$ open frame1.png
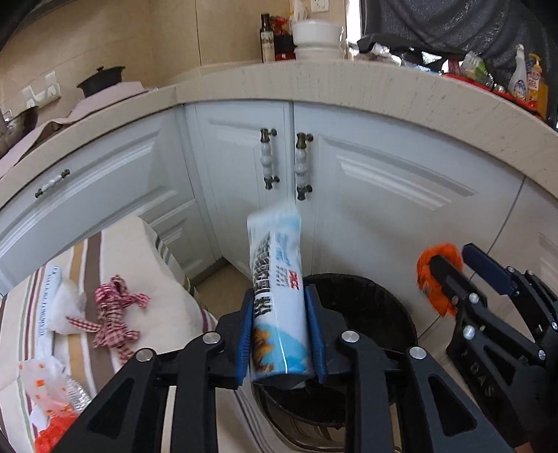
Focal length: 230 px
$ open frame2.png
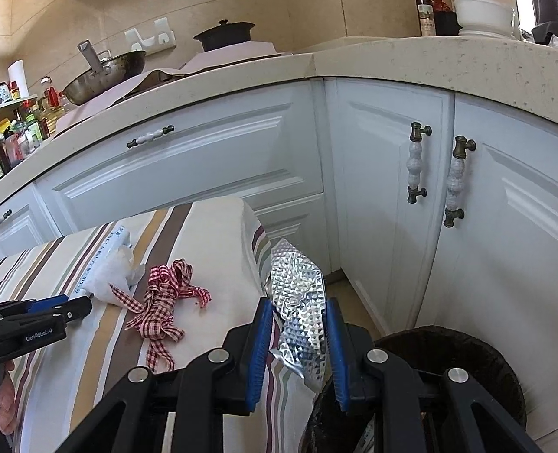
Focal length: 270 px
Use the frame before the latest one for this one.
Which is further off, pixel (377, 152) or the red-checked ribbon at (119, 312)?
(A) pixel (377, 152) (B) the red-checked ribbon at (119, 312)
A
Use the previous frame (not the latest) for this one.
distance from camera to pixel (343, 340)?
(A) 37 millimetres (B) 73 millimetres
B
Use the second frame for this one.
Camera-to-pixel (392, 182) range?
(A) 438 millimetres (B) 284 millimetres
A
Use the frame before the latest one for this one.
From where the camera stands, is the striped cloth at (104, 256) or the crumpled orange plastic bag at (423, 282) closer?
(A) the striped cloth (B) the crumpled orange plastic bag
B
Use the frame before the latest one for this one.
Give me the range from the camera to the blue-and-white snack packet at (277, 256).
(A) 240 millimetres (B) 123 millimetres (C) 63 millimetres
B
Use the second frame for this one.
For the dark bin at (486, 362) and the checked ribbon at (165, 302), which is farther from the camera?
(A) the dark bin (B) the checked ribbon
A
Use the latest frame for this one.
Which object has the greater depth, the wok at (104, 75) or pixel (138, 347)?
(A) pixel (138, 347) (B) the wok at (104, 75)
B
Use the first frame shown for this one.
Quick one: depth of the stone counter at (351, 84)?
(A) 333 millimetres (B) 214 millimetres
B
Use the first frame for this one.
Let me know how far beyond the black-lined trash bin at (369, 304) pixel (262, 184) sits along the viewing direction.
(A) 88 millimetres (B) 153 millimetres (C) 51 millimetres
A
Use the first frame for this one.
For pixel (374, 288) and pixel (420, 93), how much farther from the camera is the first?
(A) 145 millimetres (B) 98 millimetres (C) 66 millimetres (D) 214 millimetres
D
